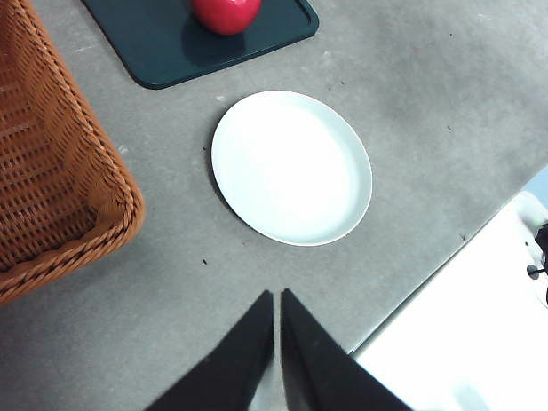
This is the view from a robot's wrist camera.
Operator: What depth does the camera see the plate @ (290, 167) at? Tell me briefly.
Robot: Looks like 17.9 inches.
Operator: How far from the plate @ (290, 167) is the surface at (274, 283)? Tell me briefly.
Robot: Approximately 5.3 inches.
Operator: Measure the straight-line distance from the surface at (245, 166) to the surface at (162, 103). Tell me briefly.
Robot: About 4.4 inches.
